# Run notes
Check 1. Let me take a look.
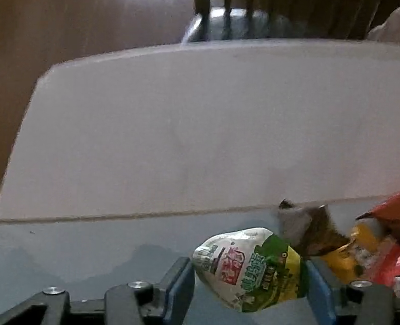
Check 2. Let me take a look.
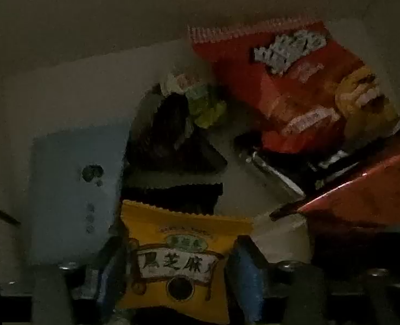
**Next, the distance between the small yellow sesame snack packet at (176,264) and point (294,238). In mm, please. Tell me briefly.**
Just about 46 millimeters.

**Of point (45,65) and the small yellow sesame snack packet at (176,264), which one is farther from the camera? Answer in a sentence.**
Point (45,65) is the more distant one.

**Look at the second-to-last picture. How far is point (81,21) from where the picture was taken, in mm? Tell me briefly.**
Close to 1533 millimeters.

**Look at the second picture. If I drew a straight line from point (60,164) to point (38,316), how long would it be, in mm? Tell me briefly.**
About 141 millimeters.

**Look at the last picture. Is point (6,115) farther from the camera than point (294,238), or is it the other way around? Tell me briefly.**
Point (6,115).

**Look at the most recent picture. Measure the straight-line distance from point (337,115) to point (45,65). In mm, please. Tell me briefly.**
Approximately 173 millimeters.

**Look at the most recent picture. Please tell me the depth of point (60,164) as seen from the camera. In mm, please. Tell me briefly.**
Roughly 207 millimeters from the viewpoint.

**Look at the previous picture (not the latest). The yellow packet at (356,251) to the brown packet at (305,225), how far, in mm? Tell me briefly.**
45 millimeters

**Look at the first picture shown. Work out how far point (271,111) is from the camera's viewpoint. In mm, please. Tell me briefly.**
Maybe 350 millimeters.

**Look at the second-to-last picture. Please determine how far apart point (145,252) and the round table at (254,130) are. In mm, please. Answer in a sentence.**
That's roughly 143 millimeters.

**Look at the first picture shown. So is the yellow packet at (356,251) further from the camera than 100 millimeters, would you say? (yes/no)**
yes

